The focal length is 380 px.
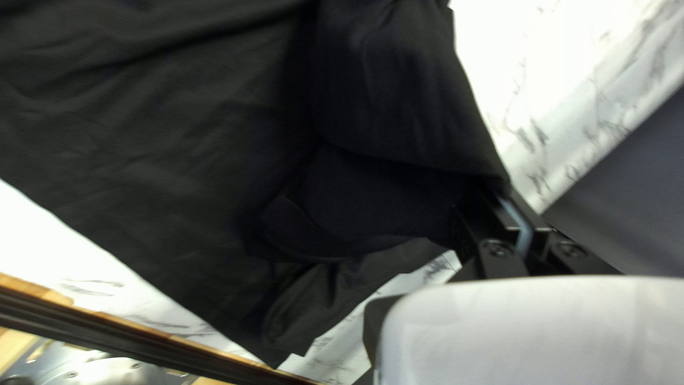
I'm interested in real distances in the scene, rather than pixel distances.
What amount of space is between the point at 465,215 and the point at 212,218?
258 mm

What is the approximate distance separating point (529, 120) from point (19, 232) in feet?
1.79

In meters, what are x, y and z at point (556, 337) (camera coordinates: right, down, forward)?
(0.041, 0.026, 0.068)

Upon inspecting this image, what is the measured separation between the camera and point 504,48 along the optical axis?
1.311ft

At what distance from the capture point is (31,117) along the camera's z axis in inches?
9.42

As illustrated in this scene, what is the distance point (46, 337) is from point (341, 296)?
0.30m

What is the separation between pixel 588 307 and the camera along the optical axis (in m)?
0.07

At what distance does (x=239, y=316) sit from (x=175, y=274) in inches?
4.07

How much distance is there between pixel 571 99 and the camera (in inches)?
19.97

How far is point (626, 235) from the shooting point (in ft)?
1.91

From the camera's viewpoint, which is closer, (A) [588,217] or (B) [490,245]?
(B) [490,245]

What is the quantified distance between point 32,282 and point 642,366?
379mm

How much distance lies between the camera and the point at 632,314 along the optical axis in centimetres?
7.2

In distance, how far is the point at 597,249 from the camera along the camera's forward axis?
594 millimetres

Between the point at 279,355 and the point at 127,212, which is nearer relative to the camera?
the point at 127,212

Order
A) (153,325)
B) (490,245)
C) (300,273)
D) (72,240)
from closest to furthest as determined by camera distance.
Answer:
(490,245), (72,240), (153,325), (300,273)

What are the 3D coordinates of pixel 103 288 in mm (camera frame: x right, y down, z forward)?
(-202, 83, 333)

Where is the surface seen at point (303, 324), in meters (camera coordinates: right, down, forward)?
(-0.034, 0.161, 0.468)

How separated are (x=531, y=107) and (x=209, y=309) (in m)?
0.46

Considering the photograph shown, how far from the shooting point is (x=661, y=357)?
2.52 inches

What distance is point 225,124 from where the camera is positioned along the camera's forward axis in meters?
0.30

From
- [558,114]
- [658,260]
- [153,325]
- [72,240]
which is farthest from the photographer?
[658,260]
